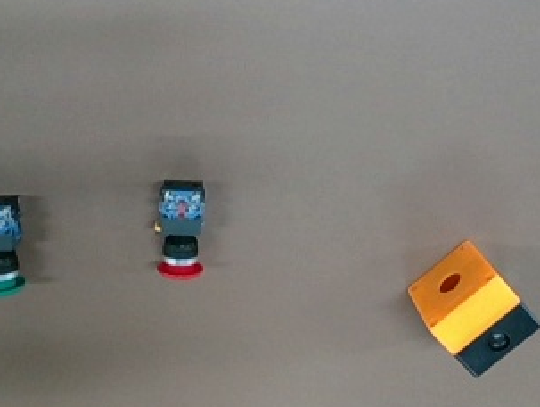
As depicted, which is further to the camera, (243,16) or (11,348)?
(11,348)

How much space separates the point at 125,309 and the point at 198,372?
91mm

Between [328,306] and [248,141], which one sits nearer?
[248,141]

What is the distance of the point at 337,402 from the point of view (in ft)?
2.179

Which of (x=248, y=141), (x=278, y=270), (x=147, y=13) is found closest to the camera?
(x=147, y=13)

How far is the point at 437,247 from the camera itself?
0.615 meters

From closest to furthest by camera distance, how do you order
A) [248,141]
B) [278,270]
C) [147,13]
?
[147,13]
[248,141]
[278,270]

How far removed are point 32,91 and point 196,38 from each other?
0.136 m

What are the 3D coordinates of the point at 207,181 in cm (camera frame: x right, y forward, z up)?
(-5.2, 58.2, 1.9)

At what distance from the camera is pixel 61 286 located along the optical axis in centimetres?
60.6

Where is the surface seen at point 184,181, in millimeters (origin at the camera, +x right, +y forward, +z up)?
(-71, 580, 19)

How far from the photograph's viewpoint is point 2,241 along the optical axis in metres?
0.558

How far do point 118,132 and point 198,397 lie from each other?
0.852 ft

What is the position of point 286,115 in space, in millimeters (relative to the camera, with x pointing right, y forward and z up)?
(14, 566, 73)

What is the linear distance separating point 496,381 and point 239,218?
0.302 metres

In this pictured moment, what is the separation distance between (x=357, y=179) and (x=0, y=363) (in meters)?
0.356

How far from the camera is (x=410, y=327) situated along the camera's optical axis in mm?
641

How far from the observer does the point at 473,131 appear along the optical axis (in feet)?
1.902

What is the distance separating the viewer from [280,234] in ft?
1.974

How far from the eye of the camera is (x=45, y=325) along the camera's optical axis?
61.8 cm

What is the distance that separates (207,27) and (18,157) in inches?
7.35

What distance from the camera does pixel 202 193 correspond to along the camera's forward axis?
56.3 centimetres

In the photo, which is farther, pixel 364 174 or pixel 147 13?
pixel 364 174
